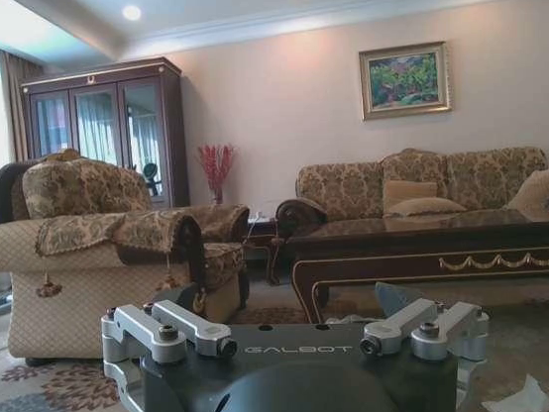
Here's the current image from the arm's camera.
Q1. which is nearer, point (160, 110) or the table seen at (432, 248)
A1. the table seen at (432, 248)

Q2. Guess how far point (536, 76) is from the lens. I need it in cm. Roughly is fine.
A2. roughly 343 centimeters

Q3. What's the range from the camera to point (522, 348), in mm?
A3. roughly 1576 millimeters

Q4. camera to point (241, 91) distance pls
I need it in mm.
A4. roughly 3828 millimeters

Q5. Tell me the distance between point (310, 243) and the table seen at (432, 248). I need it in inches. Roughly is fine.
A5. roughly 19 inches

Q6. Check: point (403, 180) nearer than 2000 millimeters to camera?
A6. no

